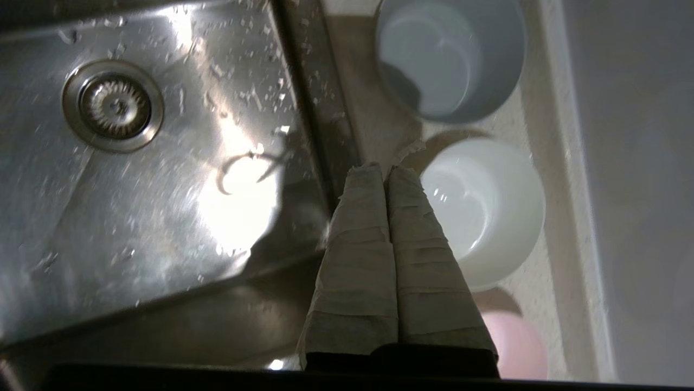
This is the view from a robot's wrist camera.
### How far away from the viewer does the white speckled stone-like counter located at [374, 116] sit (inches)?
About 11.8 in from the camera.

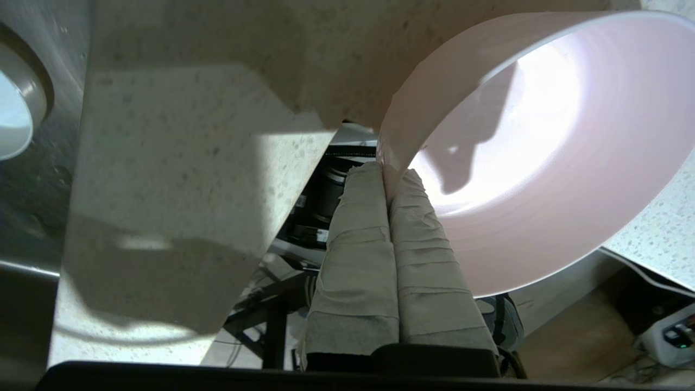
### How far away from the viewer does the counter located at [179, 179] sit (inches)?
About 6.8 in from the camera.

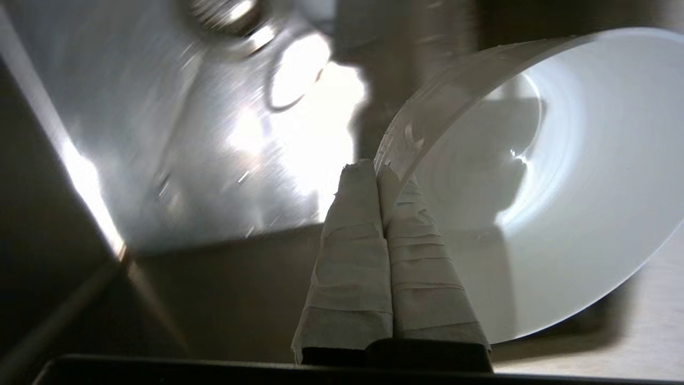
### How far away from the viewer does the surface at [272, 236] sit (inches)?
About 16.9 in from the camera.

